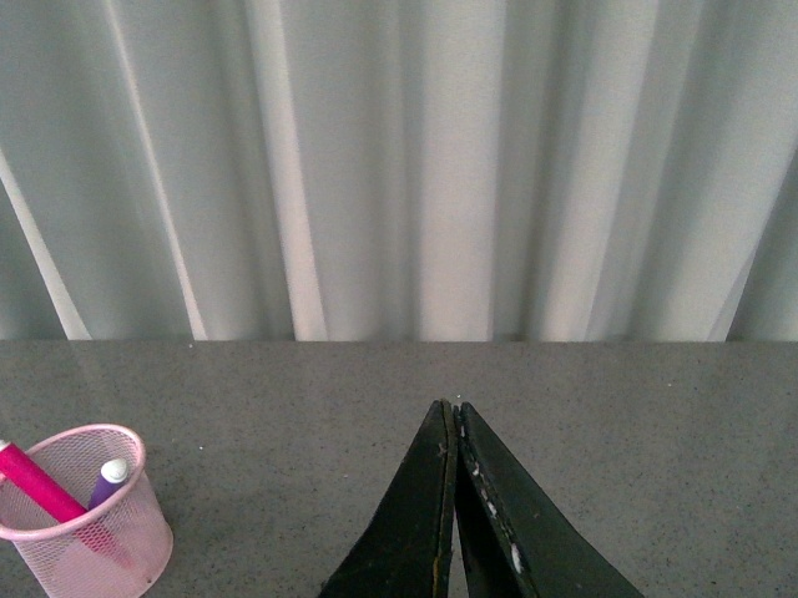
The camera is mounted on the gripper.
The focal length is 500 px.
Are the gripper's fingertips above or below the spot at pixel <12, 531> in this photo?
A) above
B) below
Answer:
A) above
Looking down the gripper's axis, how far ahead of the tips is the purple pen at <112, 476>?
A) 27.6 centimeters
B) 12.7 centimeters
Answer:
B) 12.7 centimeters
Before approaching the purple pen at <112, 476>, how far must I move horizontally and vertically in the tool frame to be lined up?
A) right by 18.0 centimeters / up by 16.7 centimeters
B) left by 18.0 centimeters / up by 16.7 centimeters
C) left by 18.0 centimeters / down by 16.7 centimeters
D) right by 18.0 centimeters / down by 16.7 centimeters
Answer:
C) left by 18.0 centimeters / down by 16.7 centimeters
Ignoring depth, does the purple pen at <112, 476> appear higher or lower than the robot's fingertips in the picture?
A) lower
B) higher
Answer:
A) lower
